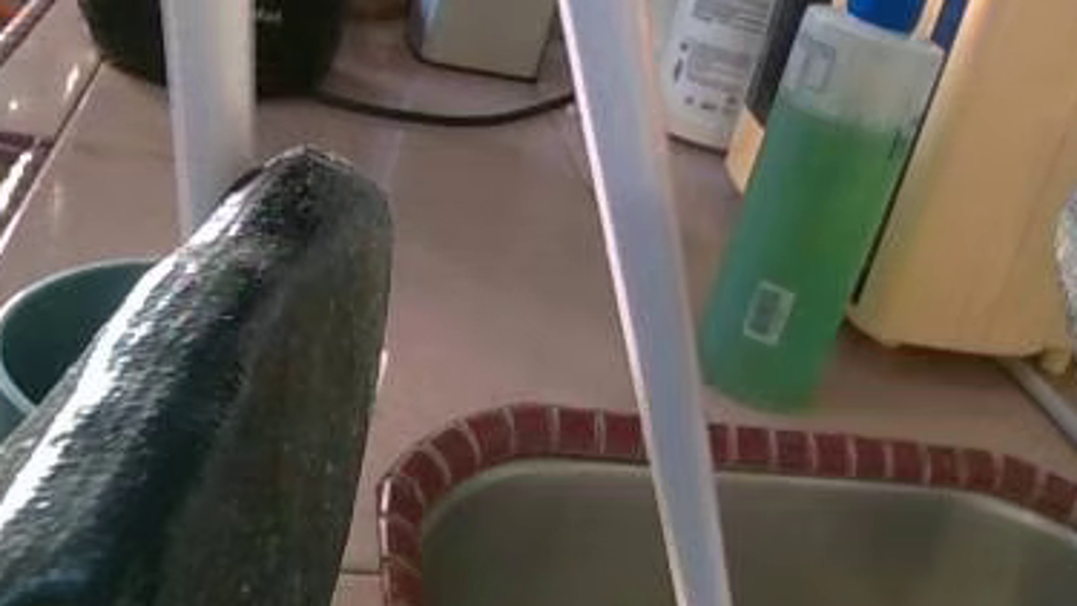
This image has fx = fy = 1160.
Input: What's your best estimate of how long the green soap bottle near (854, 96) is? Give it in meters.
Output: 0.172
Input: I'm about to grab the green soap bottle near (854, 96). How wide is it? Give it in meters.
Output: 0.057
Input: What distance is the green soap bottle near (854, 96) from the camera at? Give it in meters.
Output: 0.469
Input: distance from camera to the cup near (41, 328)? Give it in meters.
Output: 0.260
